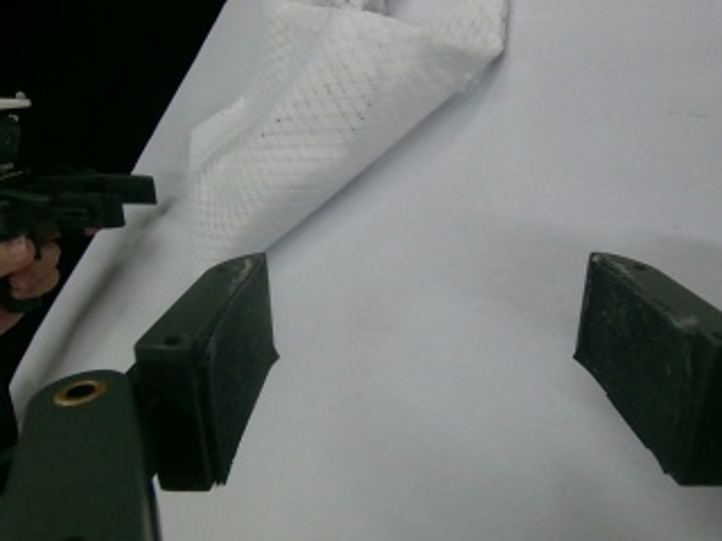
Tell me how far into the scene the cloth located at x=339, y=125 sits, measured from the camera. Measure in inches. 8.9 in
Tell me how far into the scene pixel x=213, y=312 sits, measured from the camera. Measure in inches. 3.1 in
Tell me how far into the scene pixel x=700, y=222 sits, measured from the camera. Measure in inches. 4.5 in
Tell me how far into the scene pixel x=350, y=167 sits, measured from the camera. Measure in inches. 9.2 in
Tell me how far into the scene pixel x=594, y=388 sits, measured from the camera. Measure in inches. 4.6 in
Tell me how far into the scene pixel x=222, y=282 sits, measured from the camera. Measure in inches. 3.5 in
